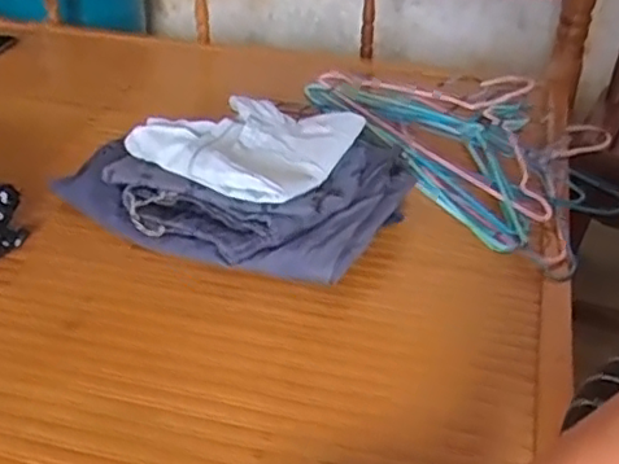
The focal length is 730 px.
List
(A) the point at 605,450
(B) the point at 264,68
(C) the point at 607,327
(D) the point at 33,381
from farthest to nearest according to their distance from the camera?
1. (B) the point at 264,68
2. (C) the point at 607,327
3. (D) the point at 33,381
4. (A) the point at 605,450

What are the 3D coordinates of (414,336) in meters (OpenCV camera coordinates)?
(0.085, 0.084, 0.585)

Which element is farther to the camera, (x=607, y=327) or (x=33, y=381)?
(x=607, y=327)

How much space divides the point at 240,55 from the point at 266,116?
45.2cm

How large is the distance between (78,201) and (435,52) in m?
1.053

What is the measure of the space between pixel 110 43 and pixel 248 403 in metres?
0.859

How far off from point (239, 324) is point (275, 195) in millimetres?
125

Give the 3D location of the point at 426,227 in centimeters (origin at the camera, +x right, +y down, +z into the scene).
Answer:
(11.7, -0.5, 72.8)

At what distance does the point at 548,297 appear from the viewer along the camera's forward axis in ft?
2.072

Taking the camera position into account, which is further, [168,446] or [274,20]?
[274,20]

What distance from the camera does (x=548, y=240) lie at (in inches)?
27.70

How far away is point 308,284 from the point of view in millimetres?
633

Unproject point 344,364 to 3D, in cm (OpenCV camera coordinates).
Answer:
(2.7, 10.3, 56.1)

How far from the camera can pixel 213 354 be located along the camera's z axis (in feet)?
1.859

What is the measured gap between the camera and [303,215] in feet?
2.114

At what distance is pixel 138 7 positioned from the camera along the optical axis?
148.8 cm

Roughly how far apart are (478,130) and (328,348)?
0.407 metres

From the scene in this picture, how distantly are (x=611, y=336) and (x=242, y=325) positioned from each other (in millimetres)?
667

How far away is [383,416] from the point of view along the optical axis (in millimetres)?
514

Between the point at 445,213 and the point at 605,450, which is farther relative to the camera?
the point at 445,213

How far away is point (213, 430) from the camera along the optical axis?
50.5 centimetres

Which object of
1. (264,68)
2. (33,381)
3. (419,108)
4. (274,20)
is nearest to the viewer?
(33,381)

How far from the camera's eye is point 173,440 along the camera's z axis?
1.642 ft
